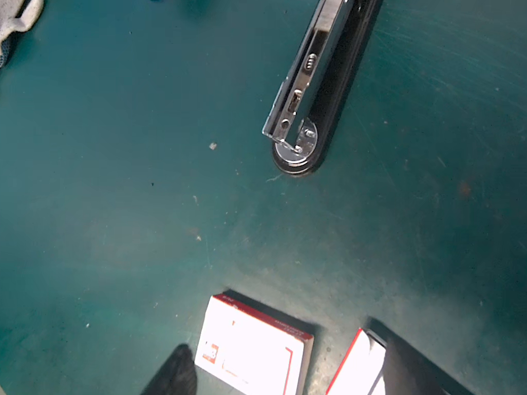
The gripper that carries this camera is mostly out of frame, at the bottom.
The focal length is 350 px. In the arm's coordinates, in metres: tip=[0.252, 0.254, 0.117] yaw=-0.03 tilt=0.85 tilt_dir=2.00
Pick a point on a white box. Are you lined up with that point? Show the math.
White box: at (254, 351)
Going straight down, the gripper lands at: (367, 312)
Error right in the image: about -0.063 m
Error up in the image: about -0.022 m
Image right, in the arm's axes = (cos(yaw), sin(yaw)) = (cos(-0.03), sin(-0.03)) = (1.000, -0.030)
Image up, in the arm's axes = (-sin(yaw), cos(yaw)) = (0.030, 1.000)
Move = error right * image right + error up * image up = -0.063 * (1.000, -0.030) + (-0.022) * (0.030, 1.000) = (-0.064, -0.020) m
New position = tip + move = (0.252, 0.254) + (-0.064, -0.020) = (0.188, 0.234) m
Distance to move = sqrt((-0.064)^2 + (-0.020)^2) = 0.067 m
Lined up (within 0.02 m)? 0.067 >= 0.02, so no
